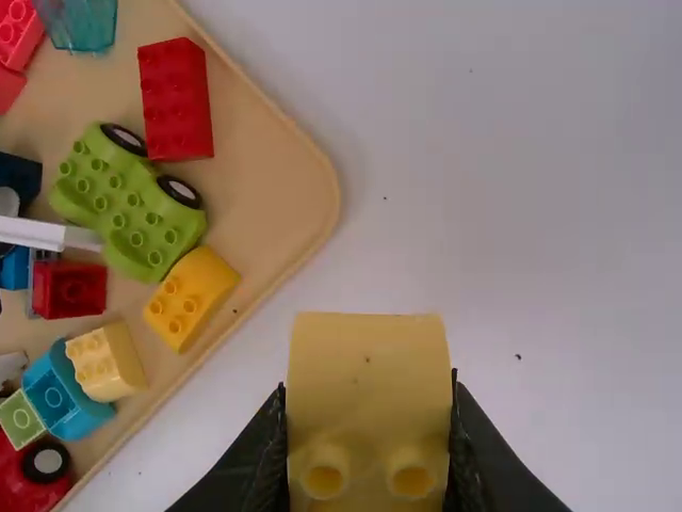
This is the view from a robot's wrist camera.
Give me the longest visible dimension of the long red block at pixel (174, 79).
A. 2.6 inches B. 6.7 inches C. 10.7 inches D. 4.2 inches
A
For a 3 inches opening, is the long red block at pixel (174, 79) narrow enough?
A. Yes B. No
A
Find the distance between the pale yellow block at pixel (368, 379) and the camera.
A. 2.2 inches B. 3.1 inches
B
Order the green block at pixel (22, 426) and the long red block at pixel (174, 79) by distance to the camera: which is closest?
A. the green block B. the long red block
B
